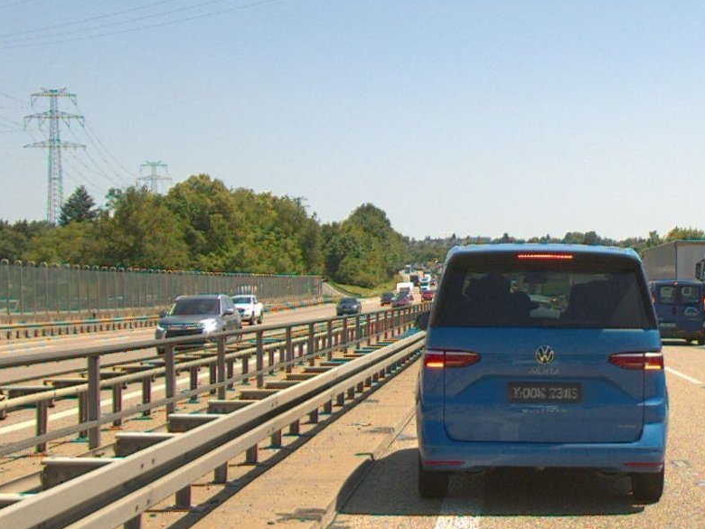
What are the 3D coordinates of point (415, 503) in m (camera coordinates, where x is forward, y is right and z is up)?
(10.91, 0.47, -1.70)

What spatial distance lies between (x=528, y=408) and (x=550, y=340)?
0.48m

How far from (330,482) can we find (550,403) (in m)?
2.15

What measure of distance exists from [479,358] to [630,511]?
1513 millimetres

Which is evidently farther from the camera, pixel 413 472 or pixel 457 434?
pixel 413 472

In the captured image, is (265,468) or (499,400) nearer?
(499,400)

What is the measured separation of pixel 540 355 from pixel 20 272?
66882mm

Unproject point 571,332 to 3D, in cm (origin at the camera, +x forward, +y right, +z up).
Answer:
(1024, 154, -46)

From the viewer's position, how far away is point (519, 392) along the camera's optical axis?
1035 centimetres

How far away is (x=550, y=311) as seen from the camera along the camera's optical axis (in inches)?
405

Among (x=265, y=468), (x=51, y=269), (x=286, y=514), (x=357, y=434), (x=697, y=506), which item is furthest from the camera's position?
(x=51, y=269)

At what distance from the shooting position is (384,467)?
1311 centimetres

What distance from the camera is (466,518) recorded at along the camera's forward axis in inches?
399

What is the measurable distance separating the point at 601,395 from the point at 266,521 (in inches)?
98.6

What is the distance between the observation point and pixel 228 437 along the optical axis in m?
9.61

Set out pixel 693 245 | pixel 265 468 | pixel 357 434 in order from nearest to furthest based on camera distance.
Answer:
pixel 265 468 → pixel 357 434 → pixel 693 245

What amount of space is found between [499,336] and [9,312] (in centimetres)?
6497

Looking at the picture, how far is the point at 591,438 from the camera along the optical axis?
10221mm

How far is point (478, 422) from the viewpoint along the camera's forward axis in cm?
1031

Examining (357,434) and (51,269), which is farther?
(51,269)

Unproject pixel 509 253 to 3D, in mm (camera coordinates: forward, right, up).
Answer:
(10335, 1110, 76)

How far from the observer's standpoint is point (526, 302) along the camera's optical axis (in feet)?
35.7

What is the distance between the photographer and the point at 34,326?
2851 inches
